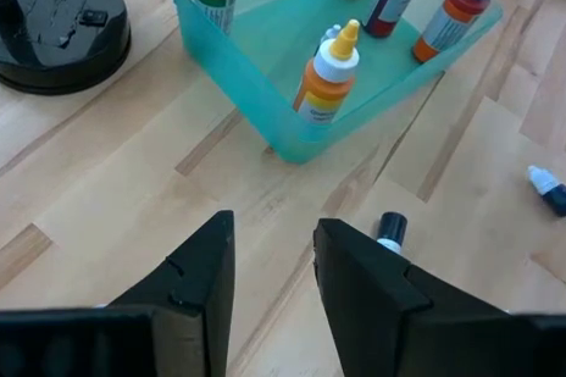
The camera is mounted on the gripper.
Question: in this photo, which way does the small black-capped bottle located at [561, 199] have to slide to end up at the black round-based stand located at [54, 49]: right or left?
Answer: Left.

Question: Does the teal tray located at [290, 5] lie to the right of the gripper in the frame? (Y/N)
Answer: Y.

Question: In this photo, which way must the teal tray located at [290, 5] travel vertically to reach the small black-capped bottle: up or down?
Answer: Down.

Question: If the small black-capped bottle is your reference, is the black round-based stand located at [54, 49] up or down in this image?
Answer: Up.

